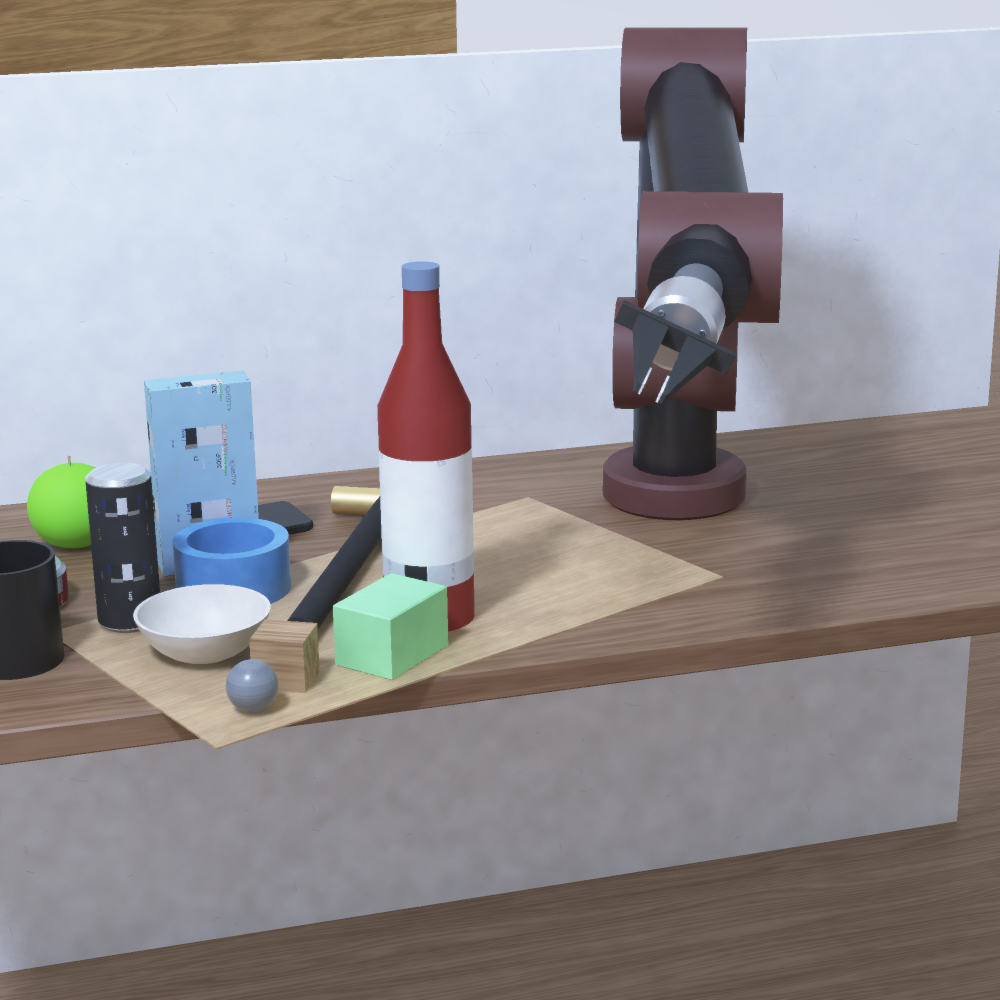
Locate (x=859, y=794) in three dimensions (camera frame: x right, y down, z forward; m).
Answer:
(0.459, 0.376, 2.519)

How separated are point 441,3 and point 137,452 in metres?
4.888

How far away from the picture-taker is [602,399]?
7.356 feet

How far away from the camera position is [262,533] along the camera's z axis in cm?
173.8

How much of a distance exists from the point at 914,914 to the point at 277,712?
1.147m

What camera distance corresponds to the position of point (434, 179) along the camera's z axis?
2.105 metres

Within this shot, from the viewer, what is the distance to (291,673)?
1.520 metres

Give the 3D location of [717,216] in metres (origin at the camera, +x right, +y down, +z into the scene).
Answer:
(0.176, -0.229, 1.596)

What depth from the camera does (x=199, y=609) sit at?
1.633 metres

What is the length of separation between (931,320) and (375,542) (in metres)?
0.857

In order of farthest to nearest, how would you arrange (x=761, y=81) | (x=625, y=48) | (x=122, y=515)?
(x=761, y=81) > (x=625, y=48) > (x=122, y=515)

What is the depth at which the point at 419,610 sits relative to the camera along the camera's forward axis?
5.111 ft

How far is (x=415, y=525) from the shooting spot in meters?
1.596

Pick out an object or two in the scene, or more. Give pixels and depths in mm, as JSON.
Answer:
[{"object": "ball", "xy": [251, 685], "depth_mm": 1471}, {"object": "block", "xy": [390, 626], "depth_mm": 1526}]

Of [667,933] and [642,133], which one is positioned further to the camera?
[667,933]

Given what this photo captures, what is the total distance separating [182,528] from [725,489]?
0.515 m

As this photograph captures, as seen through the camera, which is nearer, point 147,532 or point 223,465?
point 147,532

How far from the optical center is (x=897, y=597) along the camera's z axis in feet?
5.552
